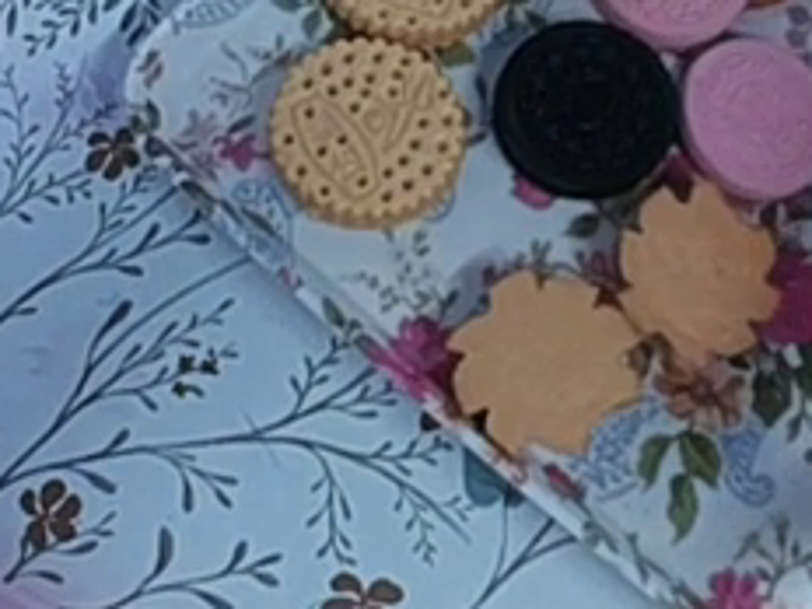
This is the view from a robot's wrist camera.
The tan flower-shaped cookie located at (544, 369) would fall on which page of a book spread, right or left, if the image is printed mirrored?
Left.

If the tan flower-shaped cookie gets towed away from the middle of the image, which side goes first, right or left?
Right.

